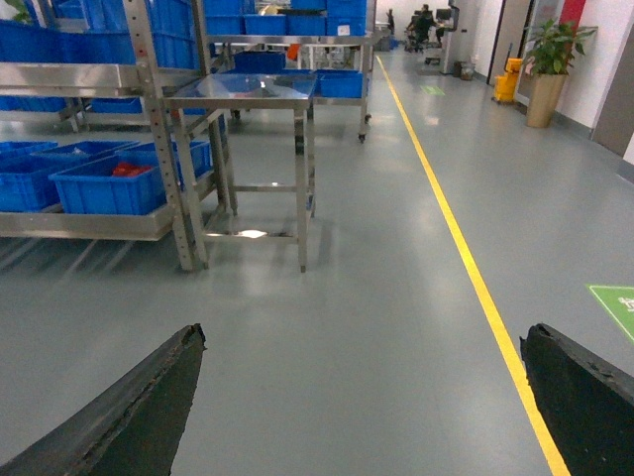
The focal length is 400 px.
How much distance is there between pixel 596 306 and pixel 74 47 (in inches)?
100.40

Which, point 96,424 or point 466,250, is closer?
point 96,424

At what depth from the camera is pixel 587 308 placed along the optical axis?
5.381 ft

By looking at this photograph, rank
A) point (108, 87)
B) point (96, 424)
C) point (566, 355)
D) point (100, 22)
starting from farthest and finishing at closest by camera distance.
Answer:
point (100, 22) → point (108, 87) → point (566, 355) → point (96, 424)

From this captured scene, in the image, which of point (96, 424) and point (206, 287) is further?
point (206, 287)

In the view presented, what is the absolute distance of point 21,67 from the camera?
1275 mm

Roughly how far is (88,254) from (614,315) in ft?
7.928

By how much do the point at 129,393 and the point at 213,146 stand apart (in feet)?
7.259

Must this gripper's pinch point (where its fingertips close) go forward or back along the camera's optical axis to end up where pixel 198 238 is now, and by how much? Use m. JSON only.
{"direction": "forward", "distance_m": 1.691}

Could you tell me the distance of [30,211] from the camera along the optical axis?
161.7 centimetres

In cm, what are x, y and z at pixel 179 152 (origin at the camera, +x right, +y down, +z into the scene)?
(-56.2, -37.5, 157.7)

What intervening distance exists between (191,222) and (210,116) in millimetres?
505

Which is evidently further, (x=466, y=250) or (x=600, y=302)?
(x=466, y=250)

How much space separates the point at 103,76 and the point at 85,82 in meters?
0.066

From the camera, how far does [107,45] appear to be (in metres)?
1.689

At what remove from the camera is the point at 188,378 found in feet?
0.299

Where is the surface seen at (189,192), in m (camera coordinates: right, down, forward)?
(-0.554, -0.227, 1.673)

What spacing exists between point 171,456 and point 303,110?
149.2cm

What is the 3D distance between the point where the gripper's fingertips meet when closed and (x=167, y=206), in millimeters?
1706

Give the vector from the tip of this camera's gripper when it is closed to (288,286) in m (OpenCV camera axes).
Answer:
(-0.155, 0.152, 1.669)

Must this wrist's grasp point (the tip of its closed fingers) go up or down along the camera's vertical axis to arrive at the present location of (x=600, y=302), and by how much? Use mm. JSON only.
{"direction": "down", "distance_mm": 215}

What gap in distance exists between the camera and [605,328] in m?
1.539

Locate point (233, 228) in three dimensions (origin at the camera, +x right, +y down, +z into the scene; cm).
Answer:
(-49.7, -10.2, 224.1)

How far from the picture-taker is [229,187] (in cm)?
227.2

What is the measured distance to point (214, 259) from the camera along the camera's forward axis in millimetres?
1965

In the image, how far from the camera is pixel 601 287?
5.820ft

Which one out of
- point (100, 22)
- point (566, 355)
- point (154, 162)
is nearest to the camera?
point (566, 355)
